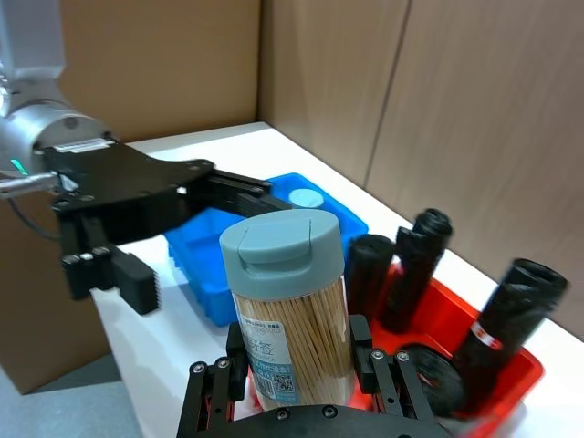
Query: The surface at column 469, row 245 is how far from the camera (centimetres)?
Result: 55.9 cm.
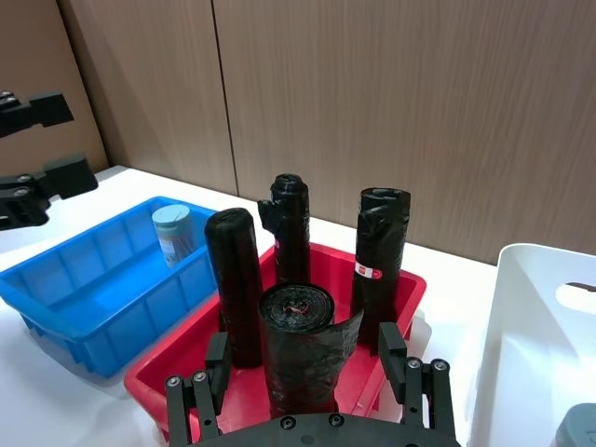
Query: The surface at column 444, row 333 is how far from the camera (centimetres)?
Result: 40.3 cm.
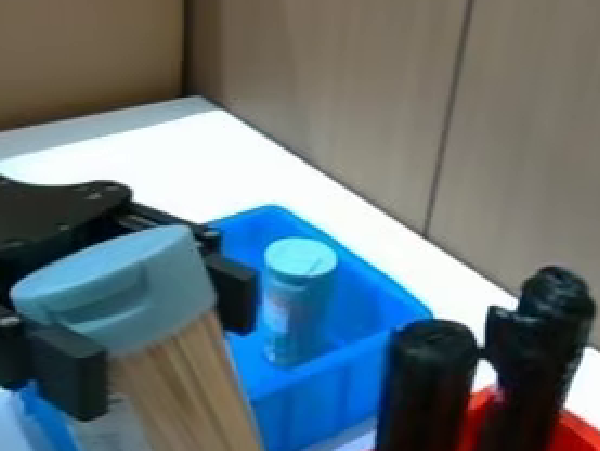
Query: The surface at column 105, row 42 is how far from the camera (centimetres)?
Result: 93.9 cm.
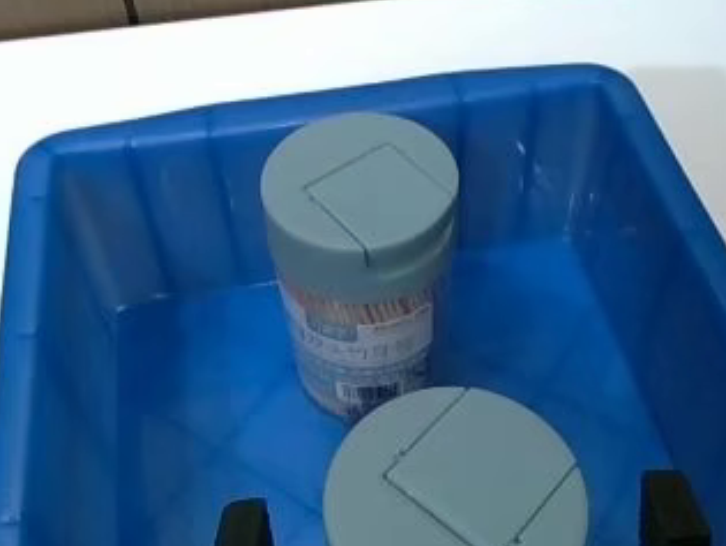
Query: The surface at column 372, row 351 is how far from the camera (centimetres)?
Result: 23.7 cm.
